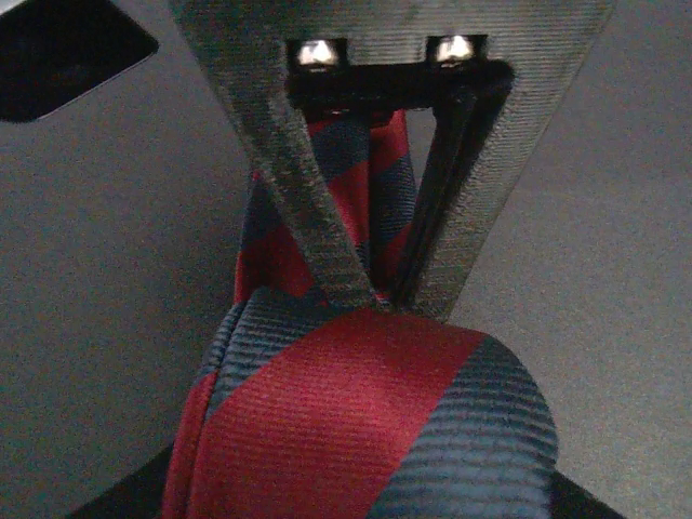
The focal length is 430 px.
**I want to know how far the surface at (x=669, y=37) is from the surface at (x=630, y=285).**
135 millimeters

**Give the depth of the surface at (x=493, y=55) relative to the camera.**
63 millimeters

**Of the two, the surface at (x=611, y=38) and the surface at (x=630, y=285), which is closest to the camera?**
The surface at (x=630, y=285)

